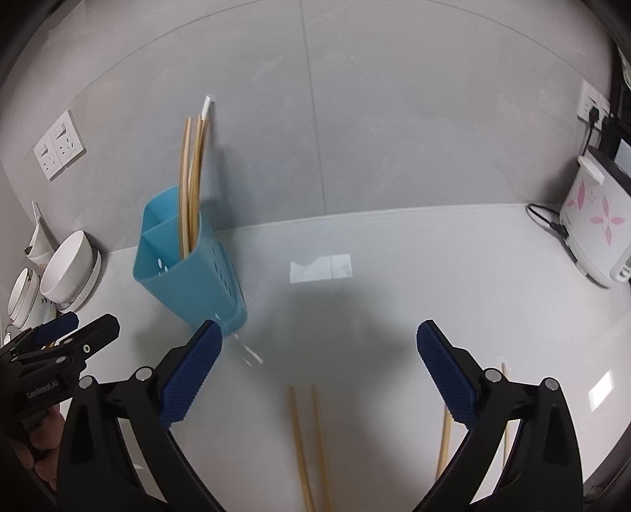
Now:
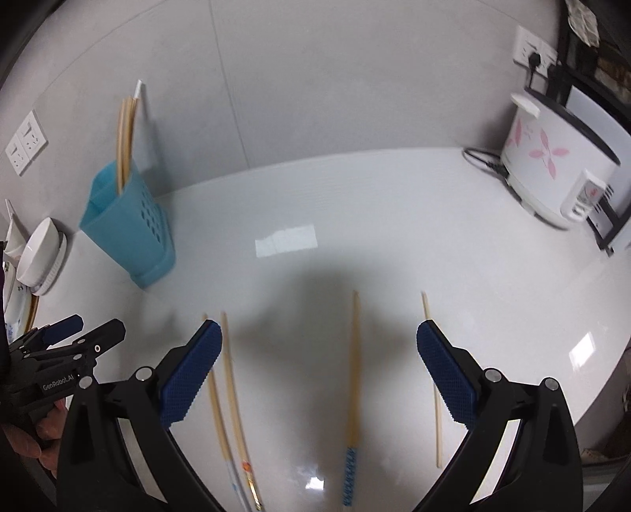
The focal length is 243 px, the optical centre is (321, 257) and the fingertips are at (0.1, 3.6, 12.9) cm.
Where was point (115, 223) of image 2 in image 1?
[186, 281]
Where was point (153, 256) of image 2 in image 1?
[223, 313]
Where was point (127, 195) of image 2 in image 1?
[199, 251]
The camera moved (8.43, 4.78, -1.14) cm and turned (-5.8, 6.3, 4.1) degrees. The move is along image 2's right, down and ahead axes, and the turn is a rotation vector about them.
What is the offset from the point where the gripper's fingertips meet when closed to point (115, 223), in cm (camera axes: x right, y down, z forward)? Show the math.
In image 1: (186, 281)
Lens distortion: too large to triangulate
Depth by eye ≈ 19.0 cm
Right of the camera ≈ -22.2 cm
Down from the camera ≈ -3.7 cm
Offset = (right, down, depth) − fingertips = (-22.2, -3.7, 19.0) − (0.1, 3.6, 12.9) = (-22.3, -7.3, 6.1) cm
Would the fingertips close on that exact spot? no
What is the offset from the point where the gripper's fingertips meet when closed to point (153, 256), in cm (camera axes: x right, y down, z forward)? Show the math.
In image 1: (223, 313)
Lens distortion: too large to triangulate
Depth by eye ≈ 26.0 cm
Right of the camera ≈ -21.7 cm
Down from the camera ≈ -0.2 cm
Offset = (right, down, depth) − fingertips = (-21.7, -0.2, 26.0) − (0.1, 3.6, 12.9) = (-21.8, -3.8, 13.1) cm
Would the fingertips close on that exact spot? no
